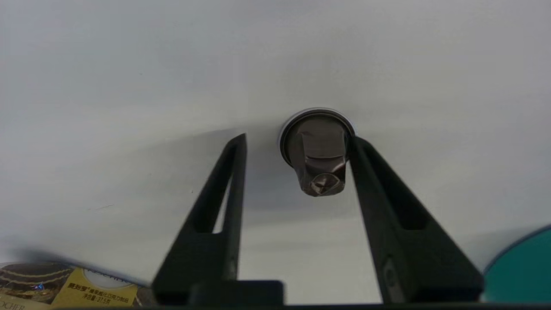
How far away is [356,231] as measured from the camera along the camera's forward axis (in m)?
0.17

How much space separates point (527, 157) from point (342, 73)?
105mm

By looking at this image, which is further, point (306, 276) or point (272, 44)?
point (306, 276)

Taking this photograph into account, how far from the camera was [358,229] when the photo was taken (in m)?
0.17

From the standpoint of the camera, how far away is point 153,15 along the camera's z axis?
0.10m

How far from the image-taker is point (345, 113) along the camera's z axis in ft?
0.41

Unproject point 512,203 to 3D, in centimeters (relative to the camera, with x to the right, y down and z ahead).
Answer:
(13.0, 2.5, 15.4)

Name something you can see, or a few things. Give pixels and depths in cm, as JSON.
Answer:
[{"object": "coffee capsule", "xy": [318, 155], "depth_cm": 11.0}]

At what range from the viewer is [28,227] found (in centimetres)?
16.6

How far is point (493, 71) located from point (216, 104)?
11.7 cm

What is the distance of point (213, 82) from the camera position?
4.61 inches

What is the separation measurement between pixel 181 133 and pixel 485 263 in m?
0.21

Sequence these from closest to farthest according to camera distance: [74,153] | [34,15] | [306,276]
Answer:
[34,15], [74,153], [306,276]

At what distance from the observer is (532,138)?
5.16 inches

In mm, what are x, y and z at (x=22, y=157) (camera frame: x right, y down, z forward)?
(-129, -1, 138)

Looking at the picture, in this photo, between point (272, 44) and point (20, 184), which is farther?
point (20, 184)

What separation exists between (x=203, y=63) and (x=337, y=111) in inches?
2.39

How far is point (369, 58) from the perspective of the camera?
0.366 ft
